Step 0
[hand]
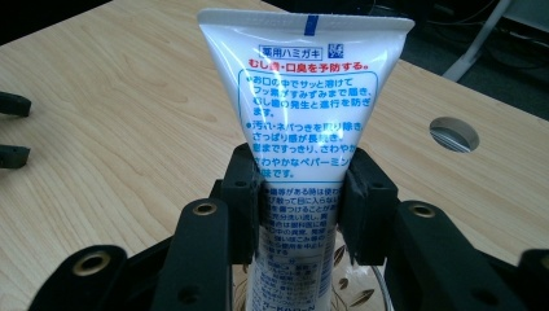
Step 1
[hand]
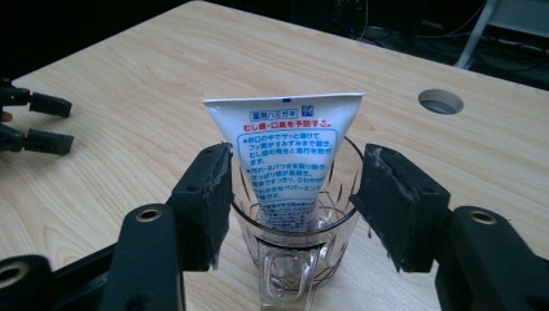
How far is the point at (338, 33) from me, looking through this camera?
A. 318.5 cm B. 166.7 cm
B
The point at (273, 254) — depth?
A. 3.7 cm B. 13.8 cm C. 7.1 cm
B
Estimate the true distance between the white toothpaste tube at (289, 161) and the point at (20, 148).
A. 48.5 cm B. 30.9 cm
B
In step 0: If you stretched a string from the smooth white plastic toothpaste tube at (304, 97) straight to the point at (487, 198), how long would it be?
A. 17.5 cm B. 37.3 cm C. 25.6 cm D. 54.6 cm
C
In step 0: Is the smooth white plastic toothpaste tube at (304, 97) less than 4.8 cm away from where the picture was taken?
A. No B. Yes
A
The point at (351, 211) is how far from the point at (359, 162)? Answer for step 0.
1.6 cm
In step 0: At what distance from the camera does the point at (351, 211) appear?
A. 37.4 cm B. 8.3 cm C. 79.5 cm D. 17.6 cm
B
